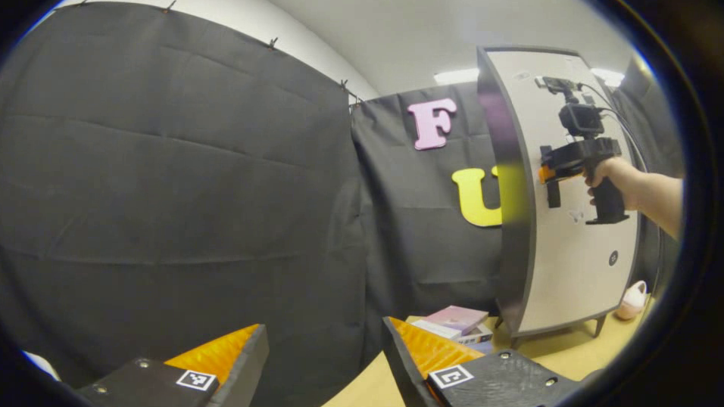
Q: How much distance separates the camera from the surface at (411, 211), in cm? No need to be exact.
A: 121 cm
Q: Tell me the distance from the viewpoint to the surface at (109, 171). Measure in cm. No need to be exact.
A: 33 cm
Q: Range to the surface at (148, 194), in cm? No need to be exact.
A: 43 cm
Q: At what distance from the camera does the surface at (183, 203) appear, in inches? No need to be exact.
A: 20 in
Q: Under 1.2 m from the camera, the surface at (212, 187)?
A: yes
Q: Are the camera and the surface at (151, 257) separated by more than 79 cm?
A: no
